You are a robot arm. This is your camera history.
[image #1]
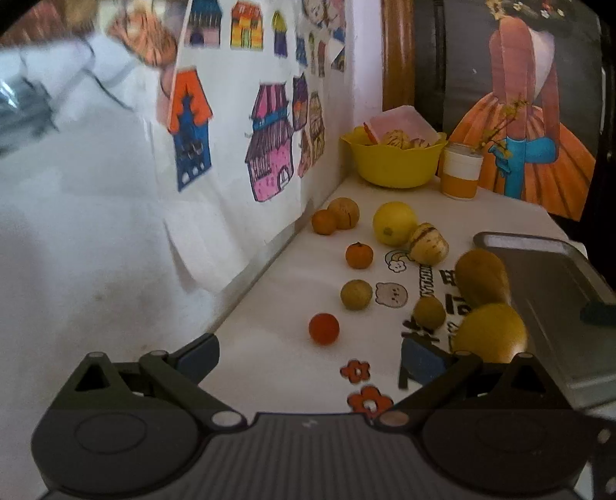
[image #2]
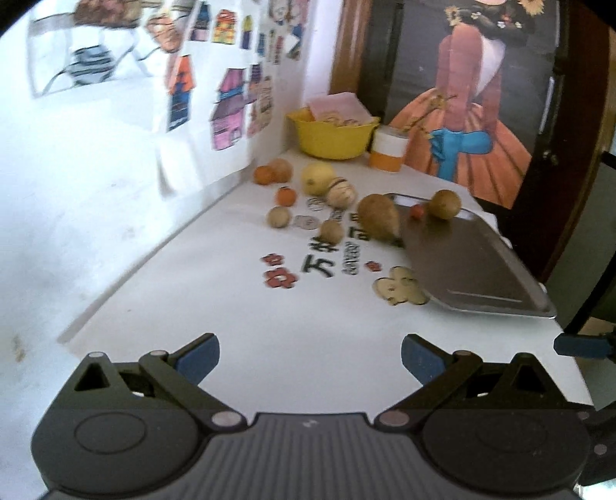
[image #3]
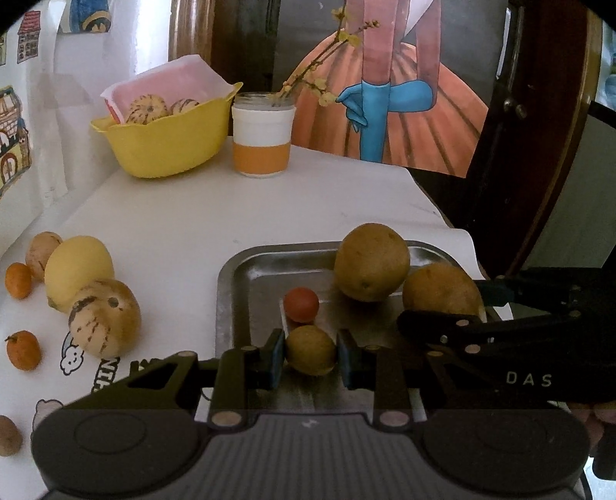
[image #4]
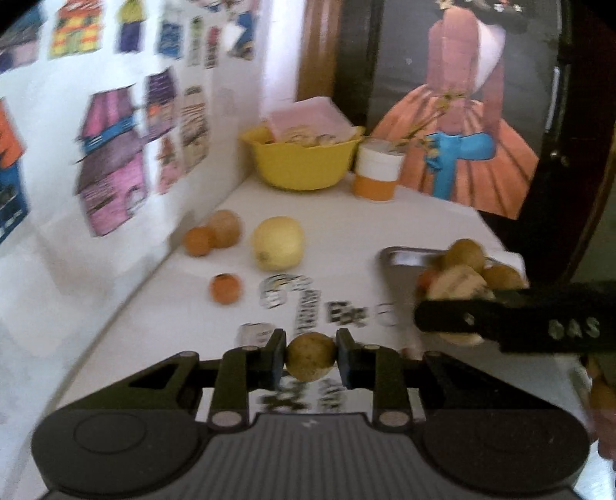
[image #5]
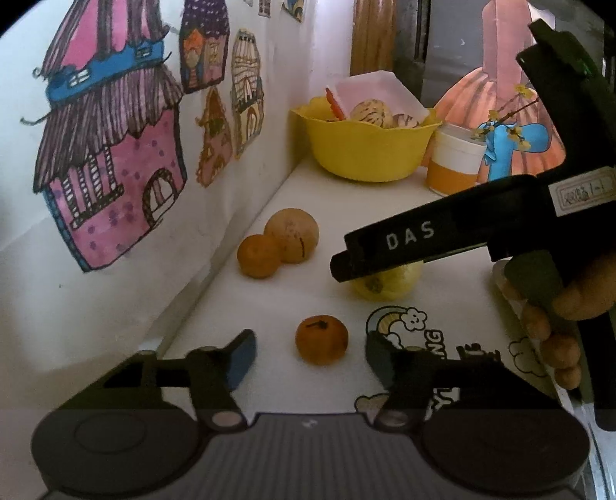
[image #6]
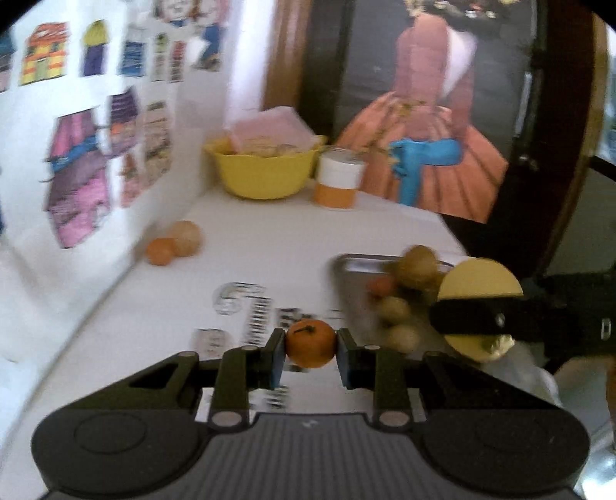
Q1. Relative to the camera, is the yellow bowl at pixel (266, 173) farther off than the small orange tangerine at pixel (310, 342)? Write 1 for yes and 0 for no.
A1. 1

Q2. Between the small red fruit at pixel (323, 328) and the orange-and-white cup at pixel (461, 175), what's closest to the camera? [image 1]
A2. small red fruit

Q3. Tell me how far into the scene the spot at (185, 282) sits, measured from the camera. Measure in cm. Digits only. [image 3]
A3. 21

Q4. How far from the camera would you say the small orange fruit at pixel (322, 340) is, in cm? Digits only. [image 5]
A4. 15

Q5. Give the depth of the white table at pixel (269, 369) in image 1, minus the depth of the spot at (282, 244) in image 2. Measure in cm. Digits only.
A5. -12

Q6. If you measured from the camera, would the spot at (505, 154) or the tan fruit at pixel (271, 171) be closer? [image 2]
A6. tan fruit at pixel (271, 171)

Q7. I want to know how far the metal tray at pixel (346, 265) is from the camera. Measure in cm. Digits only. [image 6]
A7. 36

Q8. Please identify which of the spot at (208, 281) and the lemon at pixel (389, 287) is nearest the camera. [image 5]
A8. lemon at pixel (389, 287)

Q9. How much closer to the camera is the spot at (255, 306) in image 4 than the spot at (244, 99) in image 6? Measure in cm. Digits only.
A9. 28

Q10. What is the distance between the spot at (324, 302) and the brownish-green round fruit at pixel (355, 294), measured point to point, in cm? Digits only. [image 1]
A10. 3

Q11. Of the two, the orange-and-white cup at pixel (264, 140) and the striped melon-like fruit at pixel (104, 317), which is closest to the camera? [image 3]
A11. striped melon-like fruit

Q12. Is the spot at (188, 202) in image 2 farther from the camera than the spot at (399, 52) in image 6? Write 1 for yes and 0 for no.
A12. 0

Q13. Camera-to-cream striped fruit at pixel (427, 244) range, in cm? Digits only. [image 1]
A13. 29

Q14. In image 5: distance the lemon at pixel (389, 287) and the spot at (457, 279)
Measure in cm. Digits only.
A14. 10

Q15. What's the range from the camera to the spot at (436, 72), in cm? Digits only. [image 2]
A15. 73

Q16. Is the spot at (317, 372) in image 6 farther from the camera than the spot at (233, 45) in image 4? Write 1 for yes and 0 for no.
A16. 0

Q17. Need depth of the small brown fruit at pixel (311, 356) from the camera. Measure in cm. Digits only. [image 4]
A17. 14

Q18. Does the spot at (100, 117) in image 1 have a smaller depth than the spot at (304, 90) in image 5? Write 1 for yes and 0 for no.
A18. 1

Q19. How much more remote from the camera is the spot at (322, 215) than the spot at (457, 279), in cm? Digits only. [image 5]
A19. 7

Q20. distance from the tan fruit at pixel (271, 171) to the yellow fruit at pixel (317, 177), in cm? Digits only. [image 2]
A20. 8

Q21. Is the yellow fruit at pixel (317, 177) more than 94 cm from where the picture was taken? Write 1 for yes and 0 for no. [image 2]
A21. 0

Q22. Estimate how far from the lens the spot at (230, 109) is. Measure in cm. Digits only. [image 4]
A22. 39

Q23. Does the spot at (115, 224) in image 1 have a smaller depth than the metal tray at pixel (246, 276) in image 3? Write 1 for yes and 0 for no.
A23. 1

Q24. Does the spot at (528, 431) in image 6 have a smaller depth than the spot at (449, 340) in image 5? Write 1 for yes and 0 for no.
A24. 1

